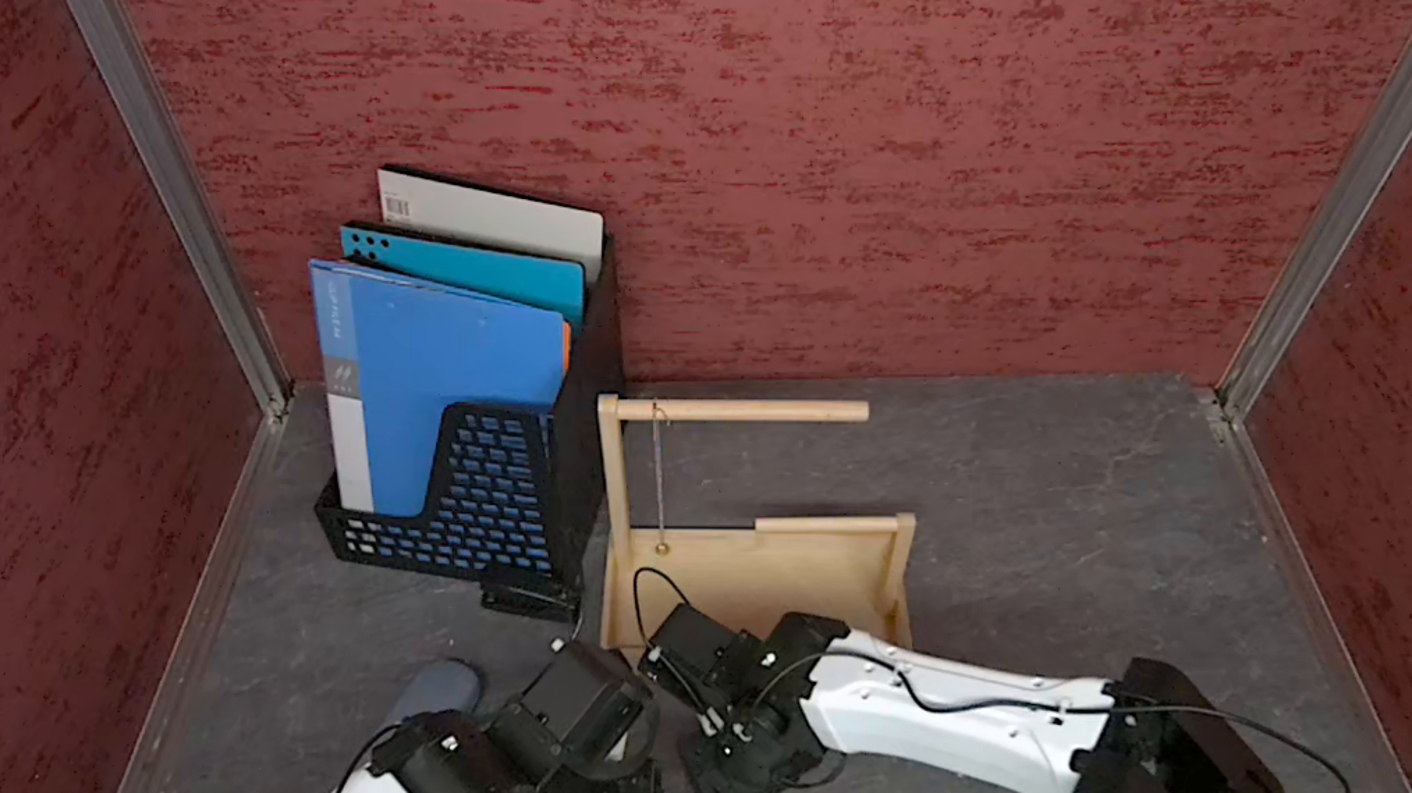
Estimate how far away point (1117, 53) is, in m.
0.938
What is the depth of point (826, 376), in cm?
125.4
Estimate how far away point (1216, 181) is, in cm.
104.7
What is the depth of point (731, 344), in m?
1.222
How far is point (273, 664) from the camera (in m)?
0.994
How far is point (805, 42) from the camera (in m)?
0.924
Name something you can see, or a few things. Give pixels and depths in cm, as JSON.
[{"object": "teal folder", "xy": [483, 271], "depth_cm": 91.9}, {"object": "white grey folder", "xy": [451, 210], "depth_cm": 99.8}, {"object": "black mesh file holder", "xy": [521, 504], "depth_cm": 94.2}]
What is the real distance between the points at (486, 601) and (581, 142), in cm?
47.4
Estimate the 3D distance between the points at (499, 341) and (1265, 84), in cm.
76.3
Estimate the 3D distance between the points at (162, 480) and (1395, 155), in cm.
127.2
